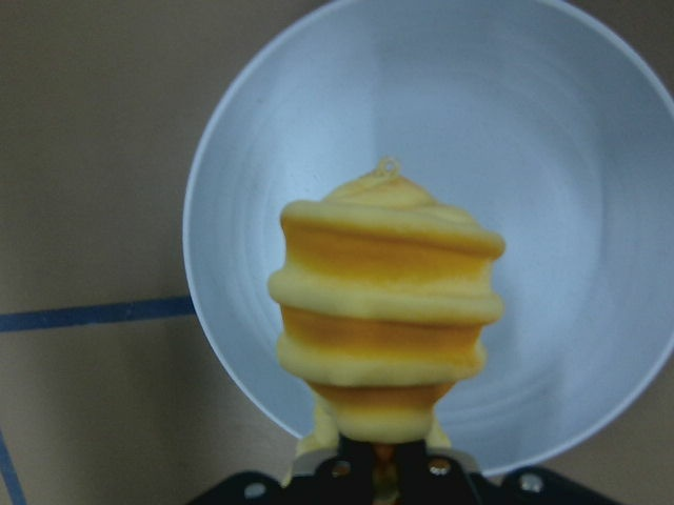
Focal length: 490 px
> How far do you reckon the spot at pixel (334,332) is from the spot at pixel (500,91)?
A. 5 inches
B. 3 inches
A. 5 inches
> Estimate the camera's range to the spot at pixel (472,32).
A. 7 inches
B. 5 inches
A. 7 inches
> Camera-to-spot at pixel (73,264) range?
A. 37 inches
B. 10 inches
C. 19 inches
B. 10 inches
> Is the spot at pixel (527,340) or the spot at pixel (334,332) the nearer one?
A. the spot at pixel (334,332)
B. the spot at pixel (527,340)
A. the spot at pixel (334,332)
